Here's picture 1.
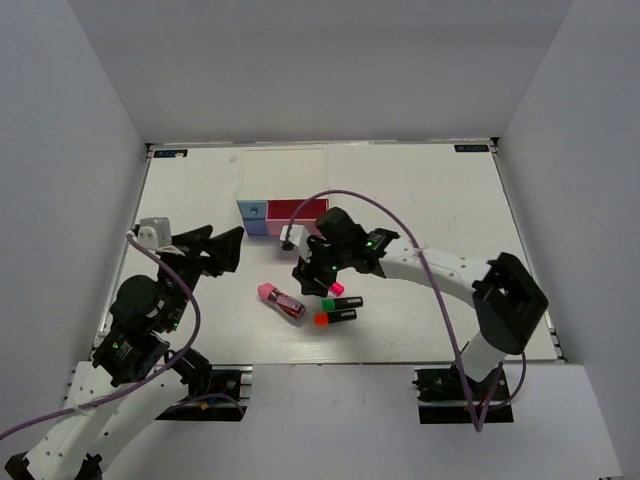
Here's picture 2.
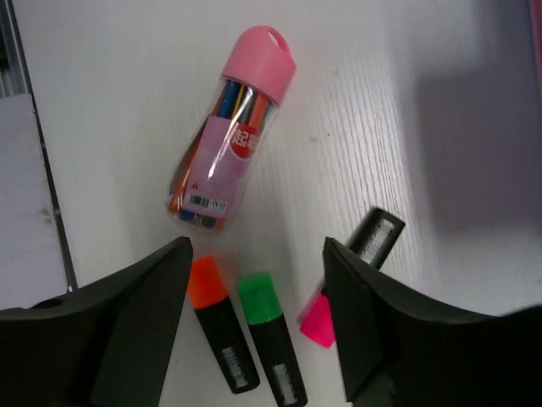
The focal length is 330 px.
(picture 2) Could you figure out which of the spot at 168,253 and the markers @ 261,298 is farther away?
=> The markers @ 261,298.
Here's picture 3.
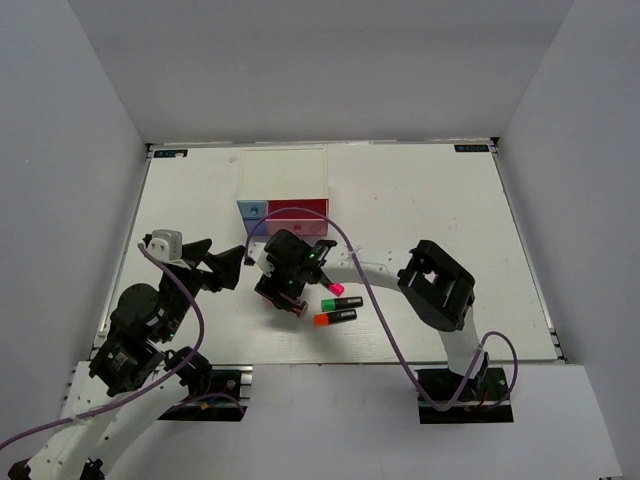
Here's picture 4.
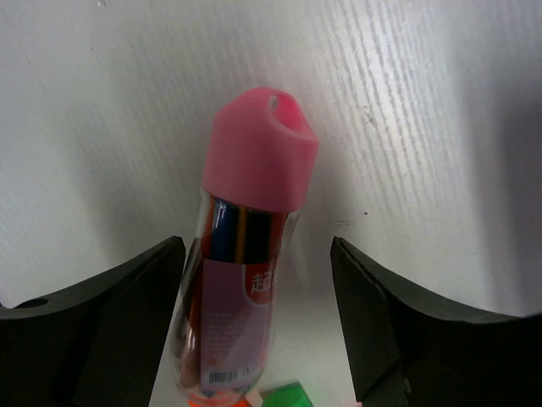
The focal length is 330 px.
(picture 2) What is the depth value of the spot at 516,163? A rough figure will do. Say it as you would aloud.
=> Twenty-three centimetres.
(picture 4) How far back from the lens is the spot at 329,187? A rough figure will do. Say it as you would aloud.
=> Sixteen centimetres.
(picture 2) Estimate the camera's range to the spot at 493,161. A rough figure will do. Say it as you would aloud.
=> Twenty-three centimetres.
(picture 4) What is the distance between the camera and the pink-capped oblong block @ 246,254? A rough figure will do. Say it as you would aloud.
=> Twelve centimetres.
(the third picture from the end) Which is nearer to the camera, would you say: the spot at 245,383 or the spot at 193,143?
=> The spot at 193,143.
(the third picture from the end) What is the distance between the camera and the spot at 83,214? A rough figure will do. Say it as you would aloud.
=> Twenty-six centimetres.
